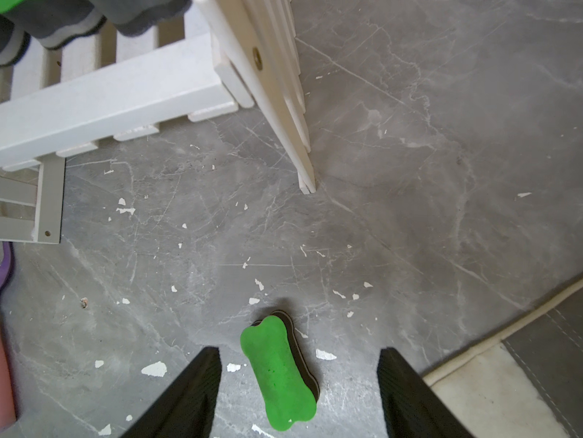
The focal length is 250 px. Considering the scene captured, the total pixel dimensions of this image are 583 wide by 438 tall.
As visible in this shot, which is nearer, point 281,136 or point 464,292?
point 281,136

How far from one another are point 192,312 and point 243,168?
0.133m

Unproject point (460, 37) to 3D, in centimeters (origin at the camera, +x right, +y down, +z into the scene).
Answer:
(14.4, -14.4, 20.8)

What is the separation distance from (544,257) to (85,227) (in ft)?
1.355

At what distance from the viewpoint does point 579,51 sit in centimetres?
18.6

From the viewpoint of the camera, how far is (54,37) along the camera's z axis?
0.363 ft

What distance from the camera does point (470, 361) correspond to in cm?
16.6

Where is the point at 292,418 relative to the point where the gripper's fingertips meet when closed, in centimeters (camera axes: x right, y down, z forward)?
(-0.1, 8.1, 7.9)

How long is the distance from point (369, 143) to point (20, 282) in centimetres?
39.7

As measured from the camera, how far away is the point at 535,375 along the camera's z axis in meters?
0.157

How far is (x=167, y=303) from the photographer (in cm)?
23.1

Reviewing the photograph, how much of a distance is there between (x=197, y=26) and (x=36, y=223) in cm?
28.4

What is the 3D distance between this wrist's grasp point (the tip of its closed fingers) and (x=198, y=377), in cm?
3.5

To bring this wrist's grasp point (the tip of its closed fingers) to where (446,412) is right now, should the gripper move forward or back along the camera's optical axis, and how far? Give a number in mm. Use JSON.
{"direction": "back", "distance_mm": 33}

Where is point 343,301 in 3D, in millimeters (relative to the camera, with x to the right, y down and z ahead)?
(42, 62, 197)

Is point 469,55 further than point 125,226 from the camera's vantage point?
No

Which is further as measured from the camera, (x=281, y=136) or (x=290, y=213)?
(x=290, y=213)

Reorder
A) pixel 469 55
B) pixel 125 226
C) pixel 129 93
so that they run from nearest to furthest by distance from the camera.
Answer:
pixel 129 93 < pixel 469 55 < pixel 125 226

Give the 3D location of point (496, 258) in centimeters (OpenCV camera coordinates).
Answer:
(15.0, 2.7, 17.7)

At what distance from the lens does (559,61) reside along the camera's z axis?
18.8 cm

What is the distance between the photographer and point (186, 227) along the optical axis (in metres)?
0.240

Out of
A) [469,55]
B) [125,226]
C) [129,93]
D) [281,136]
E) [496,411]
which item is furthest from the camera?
[125,226]

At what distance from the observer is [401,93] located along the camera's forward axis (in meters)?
0.212

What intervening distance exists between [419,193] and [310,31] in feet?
0.591

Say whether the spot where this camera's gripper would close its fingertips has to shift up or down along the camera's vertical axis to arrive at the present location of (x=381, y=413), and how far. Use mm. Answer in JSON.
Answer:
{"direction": "down", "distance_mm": 82}

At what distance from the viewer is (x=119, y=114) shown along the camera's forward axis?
9.0 cm

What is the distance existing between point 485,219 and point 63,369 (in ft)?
1.321
